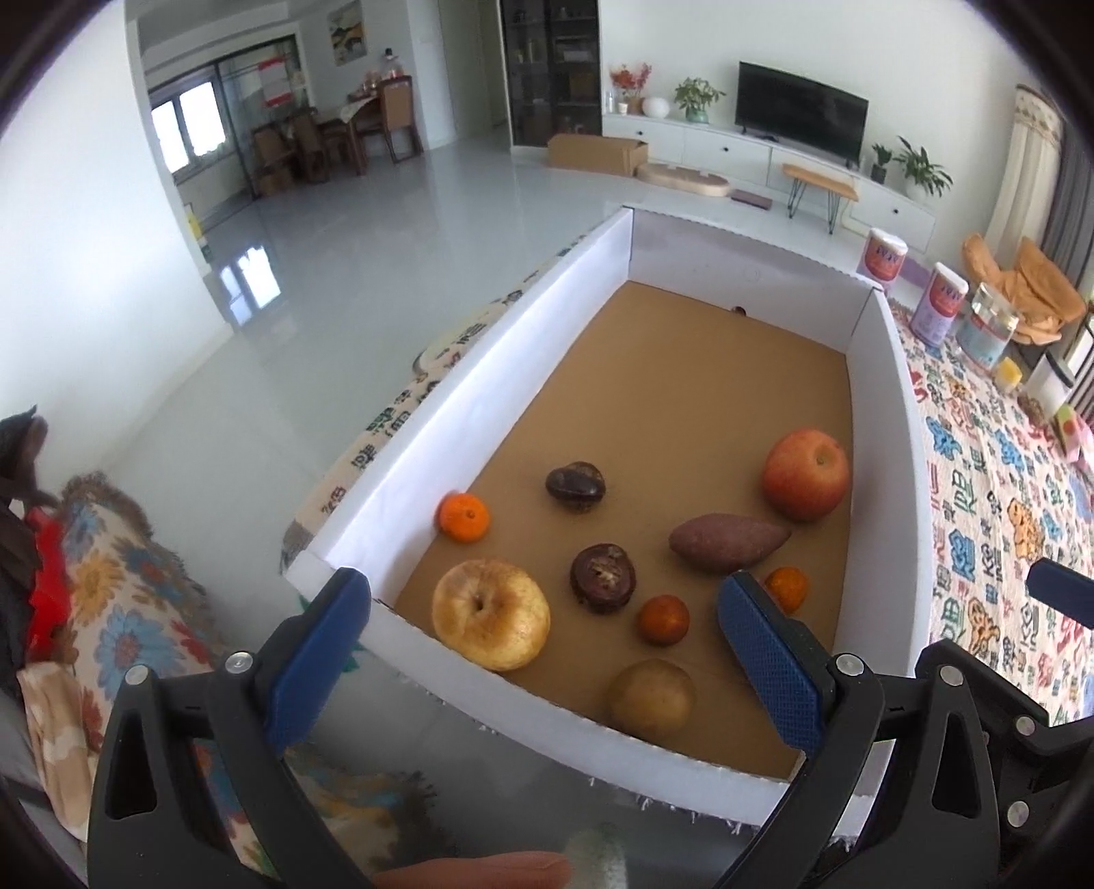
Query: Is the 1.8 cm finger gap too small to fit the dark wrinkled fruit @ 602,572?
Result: Yes.
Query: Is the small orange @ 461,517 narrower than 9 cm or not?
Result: Yes.
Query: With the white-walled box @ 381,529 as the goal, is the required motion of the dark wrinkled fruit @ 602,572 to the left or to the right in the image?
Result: Left.
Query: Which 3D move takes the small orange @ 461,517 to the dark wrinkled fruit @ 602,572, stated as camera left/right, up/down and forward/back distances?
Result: Right 9.1 cm / down 3.0 cm / back 2.9 cm.
